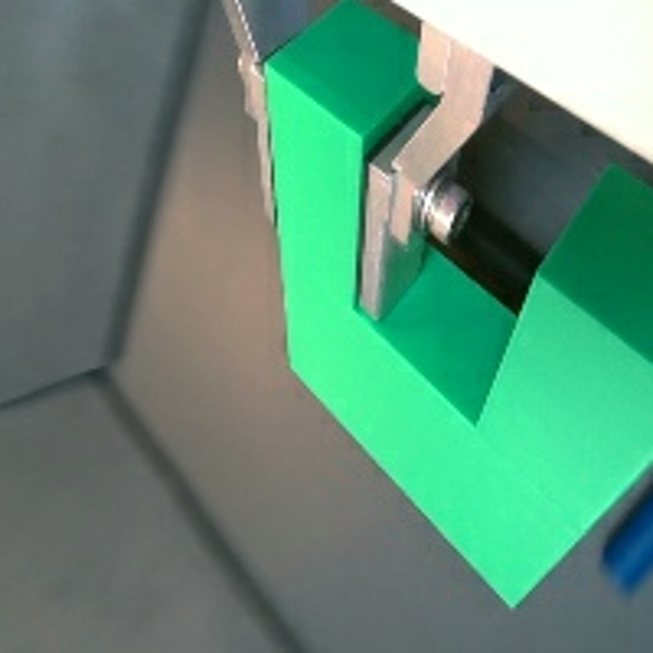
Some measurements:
Prompt: What's the camera depth reading for the spot at column 1, row 191? (Unit: cm)
Response: 32.4 cm

Prompt: What's the front-to-back distance from the spot at column 556, row 621 to the spot at column 53, row 145, relative to the camera? (Unit: cm)
Response: 8.1 cm

Prompt: Let me know the depth of the spot at column 491, row 608. (Unit: cm)
Response: 25.2 cm

Prompt: ok so the spot at column 524, row 246 and the spot at column 194, row 347, which one is further away from the camera in this shot
Response: The spot at column 194, row 347

